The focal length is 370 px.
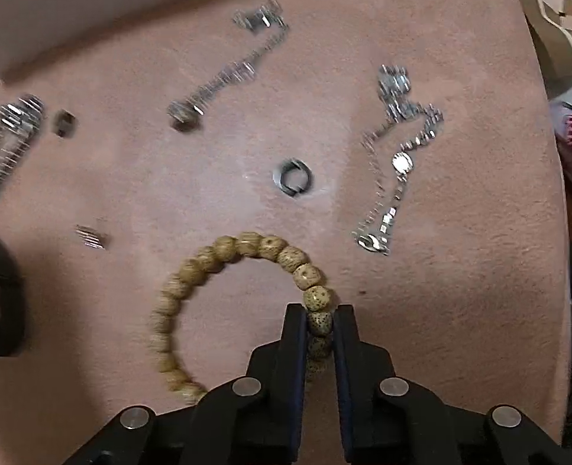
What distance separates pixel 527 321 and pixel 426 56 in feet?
0.397

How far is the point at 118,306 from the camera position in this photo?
0.485 ft

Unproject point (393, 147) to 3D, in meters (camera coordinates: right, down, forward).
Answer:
(0.042, -0.034, 0.136)

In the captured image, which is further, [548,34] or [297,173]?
[548,34]

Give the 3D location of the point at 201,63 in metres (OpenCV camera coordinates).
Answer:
(-0.040, -0.077, 0.152)

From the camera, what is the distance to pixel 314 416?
0.429 feet

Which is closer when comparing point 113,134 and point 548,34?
point 113,134

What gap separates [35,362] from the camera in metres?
0.154

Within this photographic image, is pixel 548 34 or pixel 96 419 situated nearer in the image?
pixel 96 419

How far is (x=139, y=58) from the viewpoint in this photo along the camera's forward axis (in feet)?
0.518

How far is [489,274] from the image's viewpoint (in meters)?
0.126

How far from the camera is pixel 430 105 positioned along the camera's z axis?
13.5 cm

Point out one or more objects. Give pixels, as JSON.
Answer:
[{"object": "bead bracelet", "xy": [226, 312]}]

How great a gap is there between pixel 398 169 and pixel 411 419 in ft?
0.317

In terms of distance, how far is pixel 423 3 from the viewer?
0.139m

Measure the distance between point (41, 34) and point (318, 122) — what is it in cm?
17.2

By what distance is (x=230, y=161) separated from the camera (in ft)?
0.477

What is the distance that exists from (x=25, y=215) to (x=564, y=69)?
0.602m
